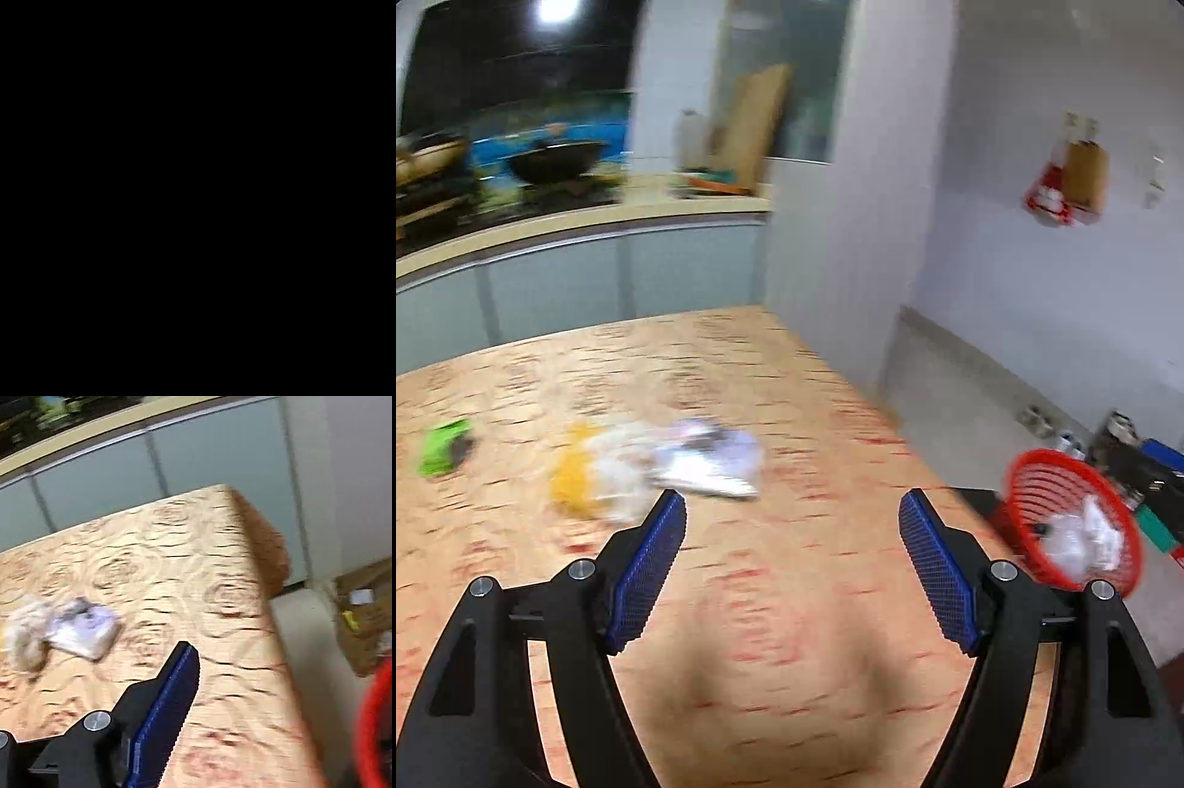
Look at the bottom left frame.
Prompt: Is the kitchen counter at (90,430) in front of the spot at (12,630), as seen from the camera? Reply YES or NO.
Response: NO

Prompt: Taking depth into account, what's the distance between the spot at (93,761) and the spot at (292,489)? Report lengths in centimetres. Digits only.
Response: 110.6

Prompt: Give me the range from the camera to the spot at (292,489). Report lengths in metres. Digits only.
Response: 1.077

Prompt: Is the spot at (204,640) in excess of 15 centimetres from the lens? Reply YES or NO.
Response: YES

